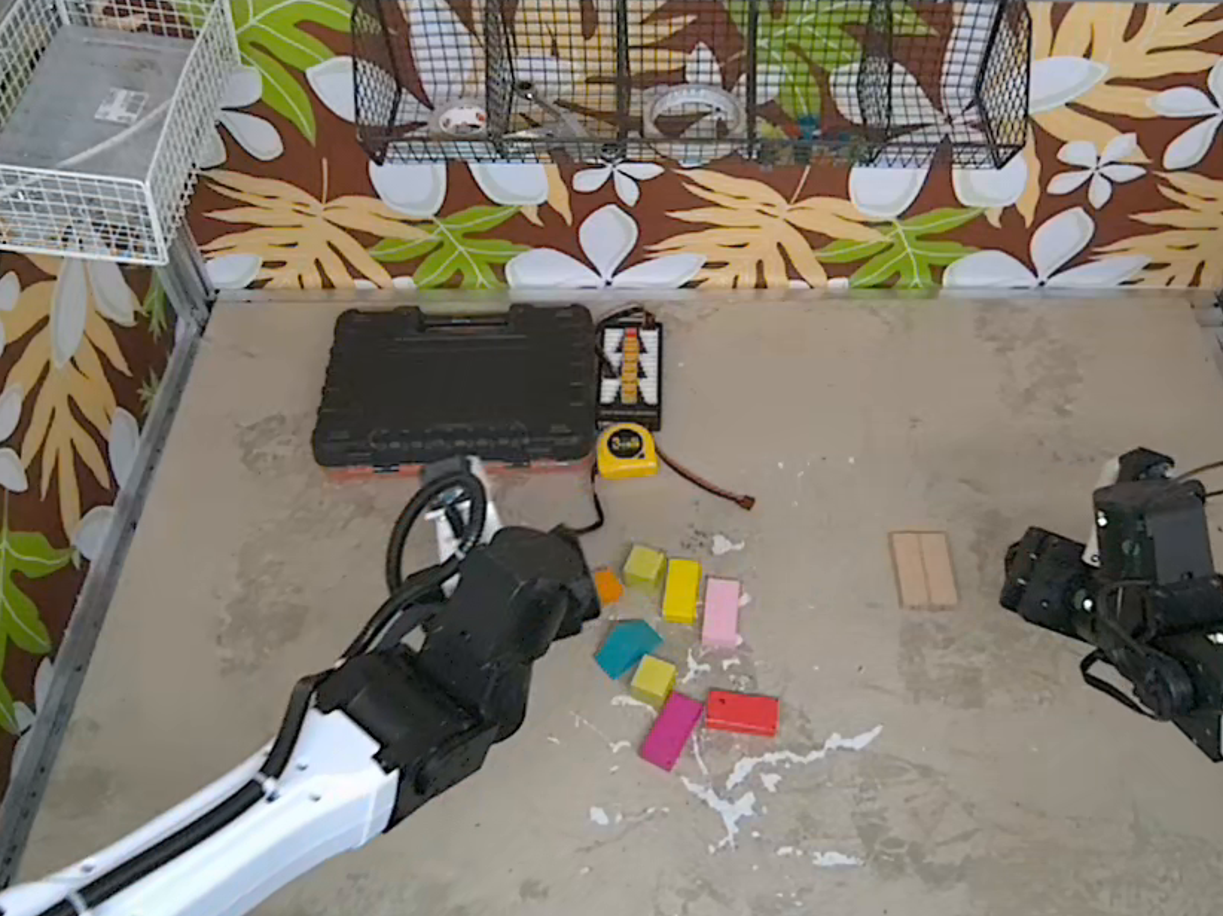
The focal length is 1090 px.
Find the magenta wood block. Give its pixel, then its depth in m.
(665, 739), 0.904 m
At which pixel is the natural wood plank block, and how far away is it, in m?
(924, 573), 0.990 m
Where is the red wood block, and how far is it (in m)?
(747, 714), 0.920 m
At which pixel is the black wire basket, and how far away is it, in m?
(503, 40), 0.982 m
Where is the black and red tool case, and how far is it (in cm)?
(405, 393), 109.8 cm
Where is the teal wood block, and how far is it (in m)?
(621, 643), 0.968 m
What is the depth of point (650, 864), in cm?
84.9
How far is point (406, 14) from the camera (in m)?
0.987
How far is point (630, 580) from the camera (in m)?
0.989
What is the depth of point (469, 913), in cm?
82.4
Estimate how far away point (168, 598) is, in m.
0.996
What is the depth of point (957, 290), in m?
1.254
